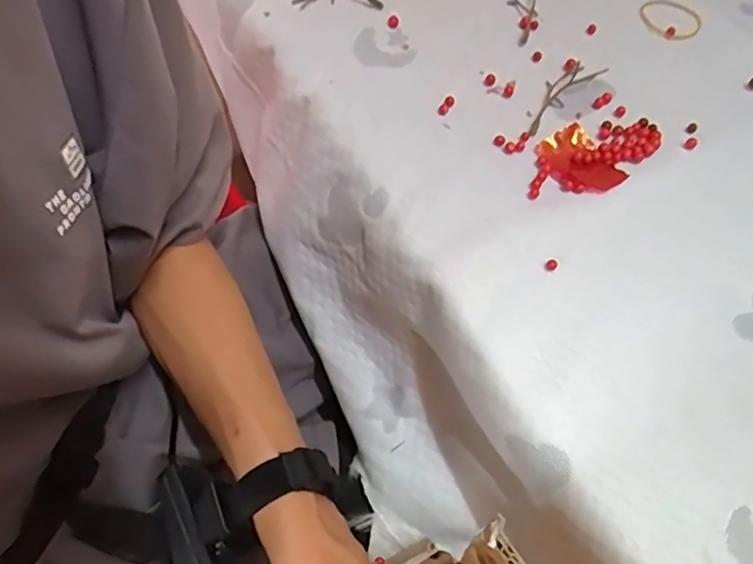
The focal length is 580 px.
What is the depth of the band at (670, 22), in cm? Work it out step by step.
Opposite edges: (641, 4), (698, 33)
Real size ≈ 5.2 cm
Size in pixels = sqrt((698 - 641)^2 + (33 - 4)^2) = 64 px
Distance = focal length * real size / size in pixels = 580 * 5.2 / 64 = 47.1 cm
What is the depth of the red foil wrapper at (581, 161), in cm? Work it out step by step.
Opposite edges: (546, 137), (604, 193)
Real size ≈ 5.6 cm
Size in pixels = sqrt((604 - 546)^2 + (193 - 137)^2) = 81 px
Distance = focal length * real size / size in pixels = 580 * 5.6 / 81 = 40.1 cm
